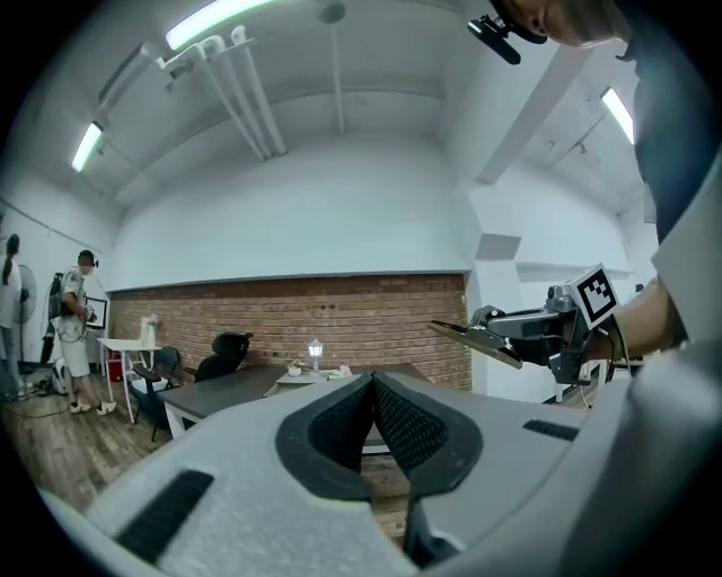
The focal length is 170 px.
Is the surface at (345, 221) more distant from the camera than 500 millimeters? Yes or no?
Yes
Tell me if the surface at (267, 367) is nearer to the camera than 2000 millimeters. Yes or no?
Yes
How far is the surface at (461, 282) from where the picture was taken? Report lengths in mm. No need to be exact. Leave out the unit.
1287
Find the depth of the surface at (273, 273). Report lengths in mm. No need to be exact. Leave out the unit.
1127
How far away from the viewer does the surface at (307, 195) sit? Report lengths in mm. No need to be exact. Leave out the unit.
1262
how far away is the surface at (217, 239) from the camera in this shot
Report lengths in mm. No need to be exact. Leave out the unit.
1172
